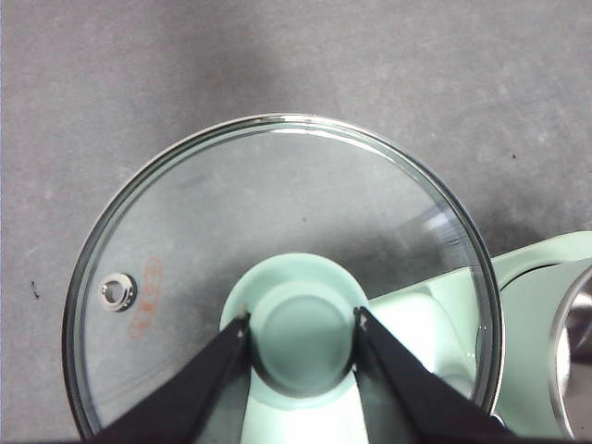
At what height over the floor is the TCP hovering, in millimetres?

251 millimeters

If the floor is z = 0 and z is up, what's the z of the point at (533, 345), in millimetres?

123 millimeters

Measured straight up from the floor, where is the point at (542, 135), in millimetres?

0 millimeters

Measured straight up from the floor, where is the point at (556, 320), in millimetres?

137 millimeters

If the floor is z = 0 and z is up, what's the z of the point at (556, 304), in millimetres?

131 millimeters

